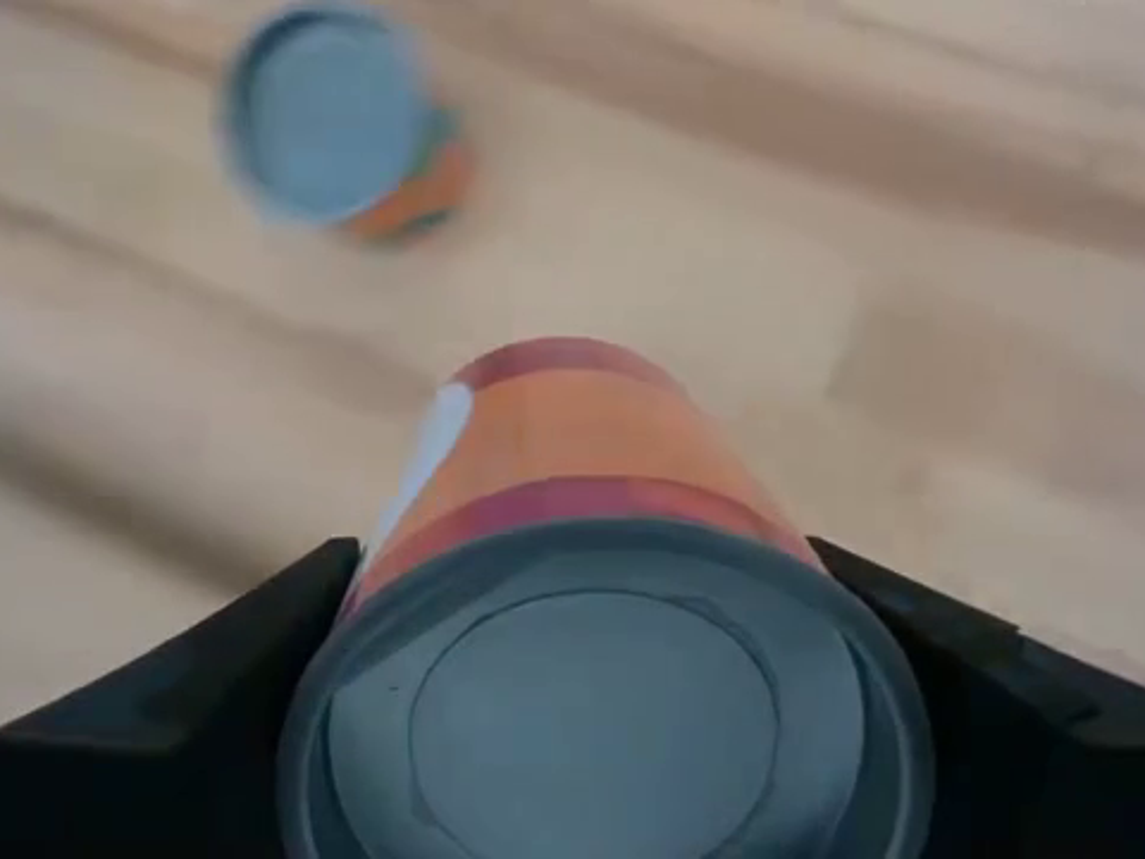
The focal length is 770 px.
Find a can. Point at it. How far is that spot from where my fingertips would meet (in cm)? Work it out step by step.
Where the fingertips would meet: at (581, 566), depth: about 10.9 cm
Can: at (347, 141), depth: about 23.4 cm
Forward = object depth - fingertip depth = 23.4 - 10.9 = 12.5 cm
Right of the fingertips: about -5.9 cm
Down from the fingertips: about -10.7 cm
Distance = sqrt(forward^2 + right^2 + down^2) = sqrt(12.5^2 + (-5.9)^2 + (-10.7)^2) = 17.5 cm
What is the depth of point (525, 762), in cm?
8.5
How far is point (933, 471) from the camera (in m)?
0.258
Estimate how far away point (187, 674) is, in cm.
6.6
